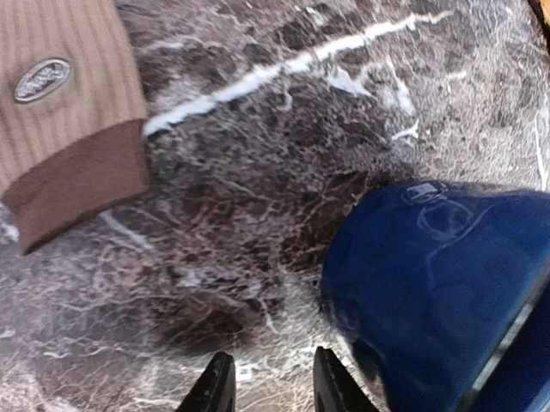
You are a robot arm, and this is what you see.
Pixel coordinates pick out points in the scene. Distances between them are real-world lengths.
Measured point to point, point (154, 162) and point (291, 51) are 2.6 inches apart.
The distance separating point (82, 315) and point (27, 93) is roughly 3.7 inches.
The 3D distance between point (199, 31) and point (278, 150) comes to 2.2 inches.
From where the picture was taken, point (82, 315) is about 4.1 inches away.
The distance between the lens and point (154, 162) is 4.0 inches.
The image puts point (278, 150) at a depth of 4.3 inches.
